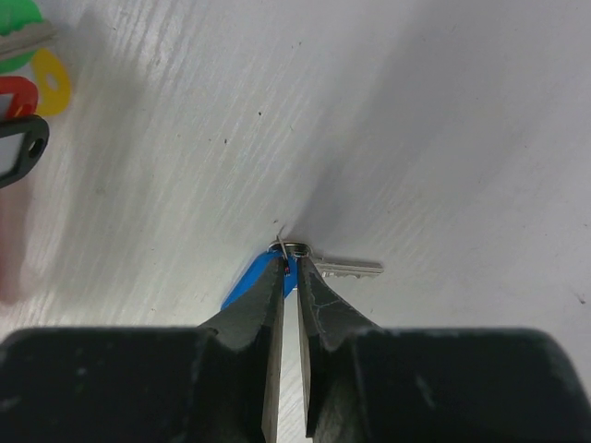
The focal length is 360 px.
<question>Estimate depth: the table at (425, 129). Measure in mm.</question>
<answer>139 mm or so.</answer>
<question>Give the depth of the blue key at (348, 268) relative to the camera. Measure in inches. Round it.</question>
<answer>It's 6 in away.</answer>
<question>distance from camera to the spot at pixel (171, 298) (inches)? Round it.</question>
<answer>Close to 6 in.</answer>
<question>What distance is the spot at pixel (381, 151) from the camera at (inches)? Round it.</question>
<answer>Approximately 6 in.</answer>
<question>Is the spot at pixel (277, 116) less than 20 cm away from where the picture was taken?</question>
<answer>Yep</answer>
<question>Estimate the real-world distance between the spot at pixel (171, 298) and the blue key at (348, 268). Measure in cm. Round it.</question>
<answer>About 8 cm.</answer>
